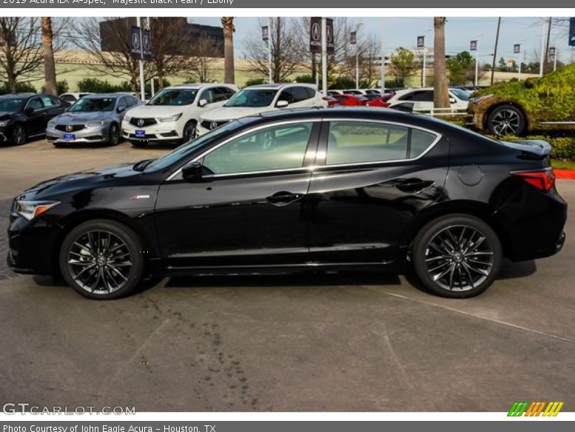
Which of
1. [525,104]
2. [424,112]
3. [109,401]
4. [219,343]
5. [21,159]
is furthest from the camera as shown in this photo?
[424,112]

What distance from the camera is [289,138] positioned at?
16.7 feet

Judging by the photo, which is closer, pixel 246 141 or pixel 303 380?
pixel 303 380

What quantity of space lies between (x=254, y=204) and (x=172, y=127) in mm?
12234

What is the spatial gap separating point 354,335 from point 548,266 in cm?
273

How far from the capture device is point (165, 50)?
145ft

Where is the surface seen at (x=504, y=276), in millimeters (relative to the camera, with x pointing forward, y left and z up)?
(5715, -2096, -587)

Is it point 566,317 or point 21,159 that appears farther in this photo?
point 21,159

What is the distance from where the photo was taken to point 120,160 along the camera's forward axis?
1529cm

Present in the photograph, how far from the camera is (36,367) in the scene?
3.98 m

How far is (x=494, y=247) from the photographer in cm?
501

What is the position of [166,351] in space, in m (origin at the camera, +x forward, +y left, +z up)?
(4.19, 0.85, -0.96)

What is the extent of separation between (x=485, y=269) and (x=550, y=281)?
3.02ft

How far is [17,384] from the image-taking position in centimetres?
374

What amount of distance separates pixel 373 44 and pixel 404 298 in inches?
2414

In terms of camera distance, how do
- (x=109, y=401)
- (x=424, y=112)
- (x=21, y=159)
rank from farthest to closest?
(x=424, y=112) → (x=21, y=159) → (x=109, y=401)

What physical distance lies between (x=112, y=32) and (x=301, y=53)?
16211 mm

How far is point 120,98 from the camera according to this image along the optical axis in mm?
19335

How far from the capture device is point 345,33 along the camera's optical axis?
183 feet

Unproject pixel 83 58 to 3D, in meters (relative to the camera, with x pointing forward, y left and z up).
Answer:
(50.13, 17.33, 13.37)

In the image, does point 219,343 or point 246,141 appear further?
point 246,141

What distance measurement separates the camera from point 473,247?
5039mm

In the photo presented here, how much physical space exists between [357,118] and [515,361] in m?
2.37
